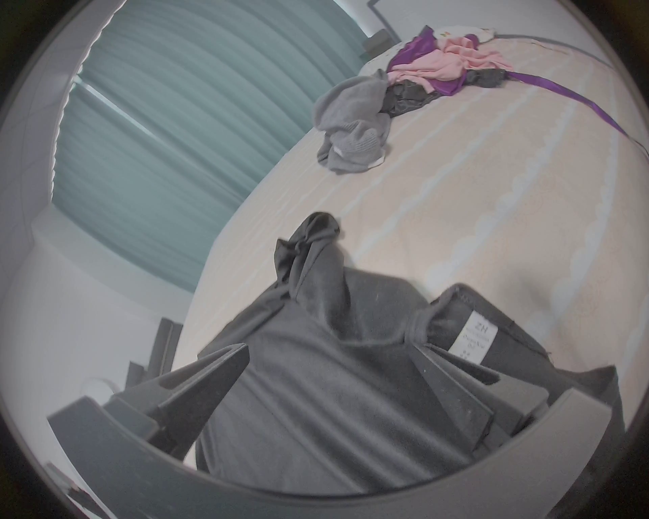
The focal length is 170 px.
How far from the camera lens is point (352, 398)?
113 millimetres

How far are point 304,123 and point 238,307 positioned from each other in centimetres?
141.5

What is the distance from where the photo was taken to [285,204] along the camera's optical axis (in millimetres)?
430

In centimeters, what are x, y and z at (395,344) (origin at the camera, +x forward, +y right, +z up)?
(11.4, 5.2, -6.1)

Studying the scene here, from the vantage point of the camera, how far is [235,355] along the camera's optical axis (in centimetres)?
7.8

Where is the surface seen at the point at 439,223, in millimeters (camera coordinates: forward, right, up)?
(137, 103, 32)

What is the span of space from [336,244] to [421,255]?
10.4cm

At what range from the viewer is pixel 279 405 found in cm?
15.0

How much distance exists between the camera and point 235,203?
146.3cm

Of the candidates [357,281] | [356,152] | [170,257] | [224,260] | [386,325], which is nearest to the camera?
[386,325]

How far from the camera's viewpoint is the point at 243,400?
186mm

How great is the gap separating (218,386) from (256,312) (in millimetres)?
207

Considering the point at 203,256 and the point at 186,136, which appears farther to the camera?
the point at 203,256

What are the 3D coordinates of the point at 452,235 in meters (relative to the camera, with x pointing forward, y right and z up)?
(0.124, 0.106, 0.020)

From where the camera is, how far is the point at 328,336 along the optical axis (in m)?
0.157

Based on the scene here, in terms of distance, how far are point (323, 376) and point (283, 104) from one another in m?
1.563

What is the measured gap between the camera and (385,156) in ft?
0.803

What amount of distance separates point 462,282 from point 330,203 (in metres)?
0.221

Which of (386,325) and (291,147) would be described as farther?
(291,147)

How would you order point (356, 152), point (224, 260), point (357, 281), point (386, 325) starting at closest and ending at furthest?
point (386, 325), point (357, 281), point (356, 152), point (224, 260)

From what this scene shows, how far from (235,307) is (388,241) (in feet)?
1.086

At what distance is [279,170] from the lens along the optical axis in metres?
0.813

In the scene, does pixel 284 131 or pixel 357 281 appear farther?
pixel 284 131
